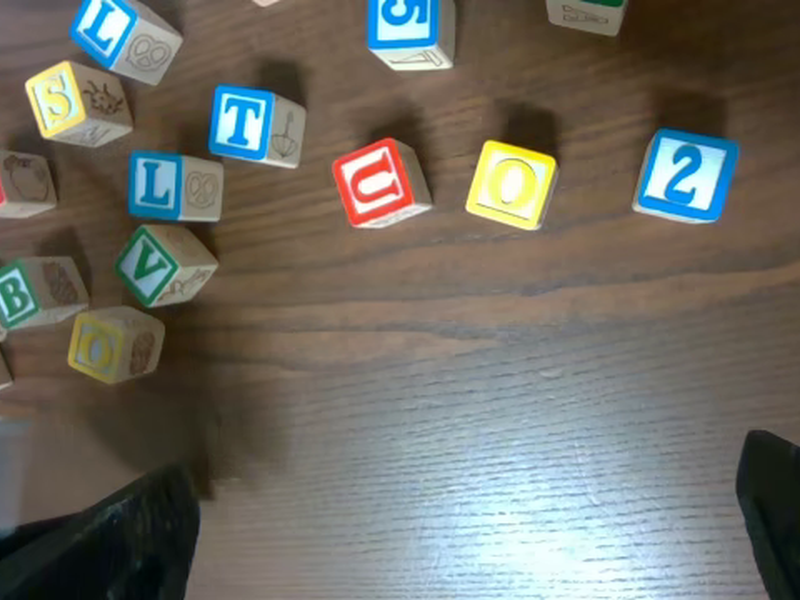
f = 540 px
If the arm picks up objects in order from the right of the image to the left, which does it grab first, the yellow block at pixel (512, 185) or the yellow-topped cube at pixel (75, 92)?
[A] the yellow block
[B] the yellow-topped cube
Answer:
A
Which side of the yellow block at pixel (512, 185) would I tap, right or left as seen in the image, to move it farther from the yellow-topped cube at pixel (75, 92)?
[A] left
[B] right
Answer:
A
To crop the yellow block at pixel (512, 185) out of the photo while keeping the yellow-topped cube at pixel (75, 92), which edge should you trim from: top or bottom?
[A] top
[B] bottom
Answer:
B
